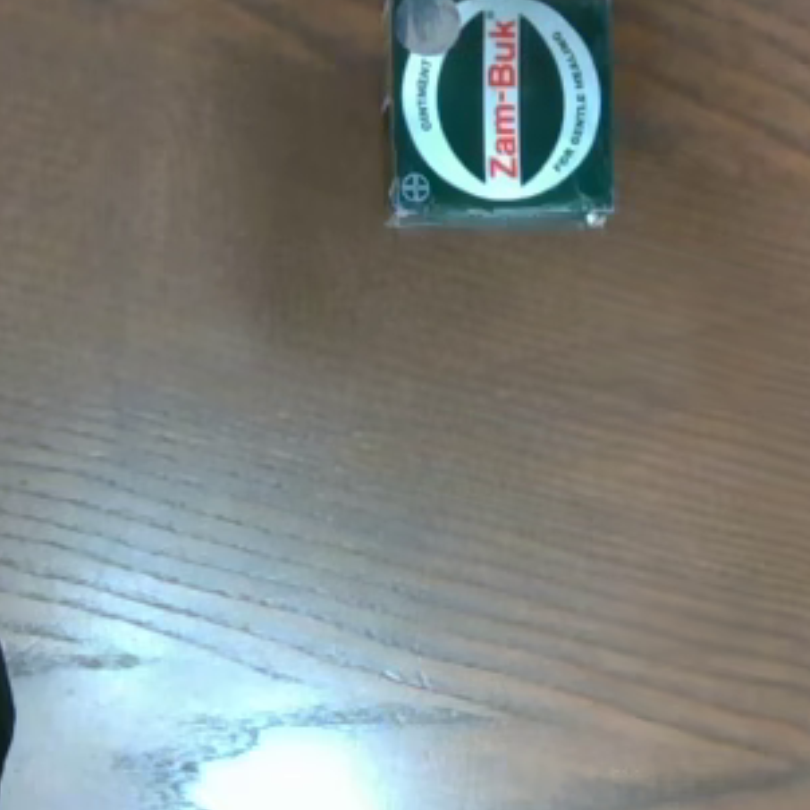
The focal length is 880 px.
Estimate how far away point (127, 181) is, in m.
0.251
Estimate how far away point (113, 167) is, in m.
0.250
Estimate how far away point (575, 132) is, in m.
0.243
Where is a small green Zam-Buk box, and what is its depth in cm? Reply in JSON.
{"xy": [502, 52], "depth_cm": 23.9}
